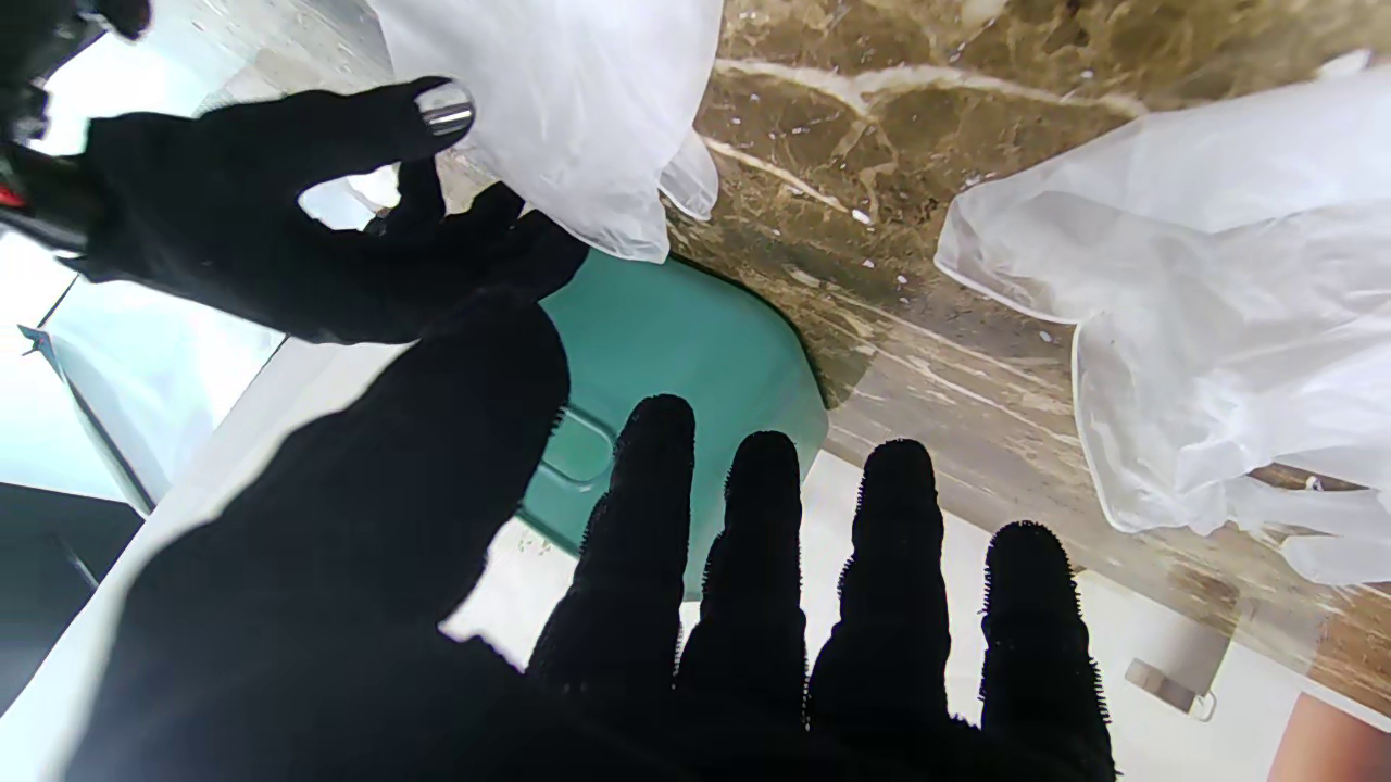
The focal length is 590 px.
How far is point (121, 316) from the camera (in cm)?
181.1
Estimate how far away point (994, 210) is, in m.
0.13
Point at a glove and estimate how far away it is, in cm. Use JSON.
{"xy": [210, 237], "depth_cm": 17.6}
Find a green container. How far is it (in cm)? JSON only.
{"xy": [668, 332], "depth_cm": 28.7}
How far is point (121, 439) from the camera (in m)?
1.84
